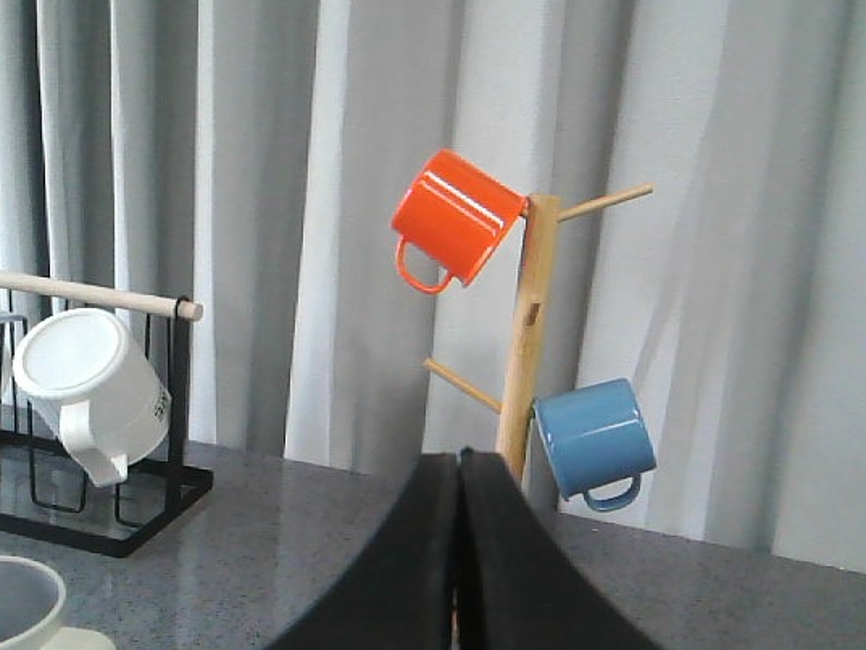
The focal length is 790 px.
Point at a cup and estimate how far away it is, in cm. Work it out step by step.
Pixel: (592, 426)
Edges: (550, 462), (646, 432)
Span in pixels = √((646 - 550)² + (462 - 432)²) = 101 px
Real span ≈ 6.7 cm
Distance = focal length · real span / span in pixels = 790 · 6.7 / 101 = 52.4 cm
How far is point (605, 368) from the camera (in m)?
0.69
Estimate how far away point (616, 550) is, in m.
0.66
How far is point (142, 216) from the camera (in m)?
0.79
